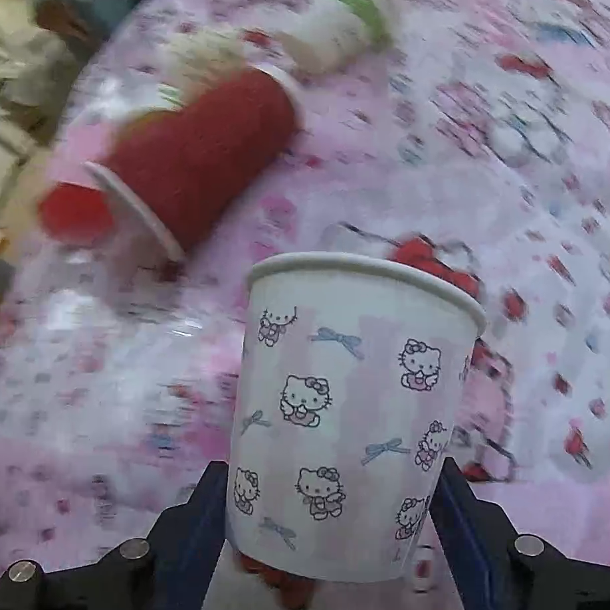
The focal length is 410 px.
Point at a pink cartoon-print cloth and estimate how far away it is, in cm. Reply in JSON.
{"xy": [581, 133], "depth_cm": 19.1}
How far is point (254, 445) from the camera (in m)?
0.089
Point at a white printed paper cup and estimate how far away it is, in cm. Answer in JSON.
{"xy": [356, 349], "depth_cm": 8.0}
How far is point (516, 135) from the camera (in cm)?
20.5
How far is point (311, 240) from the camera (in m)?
0.220
